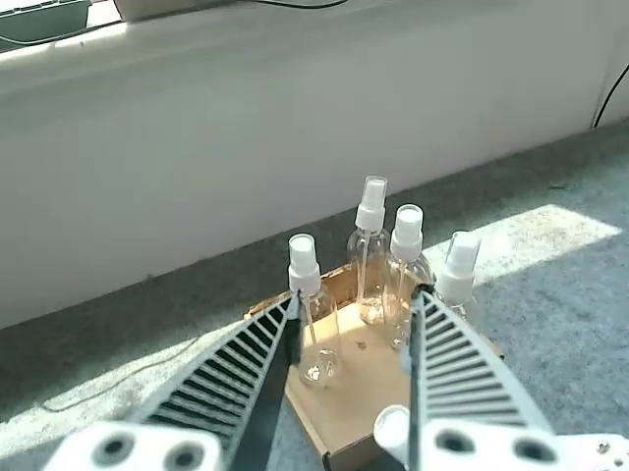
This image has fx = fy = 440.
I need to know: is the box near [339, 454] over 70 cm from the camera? Nope.
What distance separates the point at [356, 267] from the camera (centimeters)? 38.9 cm.
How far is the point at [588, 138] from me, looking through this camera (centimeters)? 62.2 cm.
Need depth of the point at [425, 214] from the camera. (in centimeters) 54.0 cm.
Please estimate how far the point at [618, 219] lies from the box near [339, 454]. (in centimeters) 40.1 cm.
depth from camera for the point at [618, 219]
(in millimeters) 481 mm.
